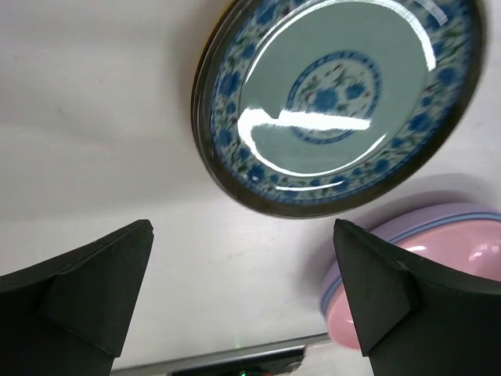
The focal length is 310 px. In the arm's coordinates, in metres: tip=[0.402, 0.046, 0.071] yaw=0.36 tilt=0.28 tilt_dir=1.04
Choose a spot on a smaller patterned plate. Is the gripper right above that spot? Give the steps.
Smaller patterned plate: pixel (326, 98)
Going straight down, the gripper lands at: (228, 179)
Gap right in the picture ≈ 0.056 m
Gap up in the picture ≈ 0.041 m
Picture right, in the arm's axes = (cos(yaw), sin(yaw)) = (cos(0.36), sin(0.36)) = (0.936, 0.352)
Picture up, in the arm's axes = (-sin(yaw), cos(yaw)) = (-0.352, 0.936)
Move = gap right · picture right + gap up · picture up = 0.056 · (0.936, 0.352) + 0.041 · (-0.352, 0.936) = (0.038, 0.058) m
New position = tip + move = (0.402, 0.046) + (0.038, 0.058) = (0.440, 0.104) m
Distance to move = √(0.038² + 0.058²) = 0.069 m
Lined up (within 0.02 m)? 0.069 ≥ 0.02, so no
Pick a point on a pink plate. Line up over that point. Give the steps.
Pink plate: pixel (466, 246)
Going straight down, the gripper lands at: (228, 179)
Gap right in the picture ≈ 0.229 m
Gap up in the picture ≈ -0.127 m
Picture right, in the arm's axes = (cos(yaw), sin(yaw)) = (cos(0.36), sin(0.36)) = (0.936, 0.352)
Picture up, in the arm's axes = (-sin(yaw), cos(yaw)) = (-0.352, 0.936)
Move = gap right · picture right + gap up · picture up = 0.229 · (0.936, 0.352) + (-0.127) · (-0.352, 0.936) = (0.259, -0.038) m
New position = tip + move = (0.402, 0.046) + (0.259, -0.038) = (0.661, 0.008) m
Distance to move = √(0.259² + (-0.038)²) = 0.262 m
Lined up to begin with (within 0.02 m)? 0.262 ≥ 0.02, so no
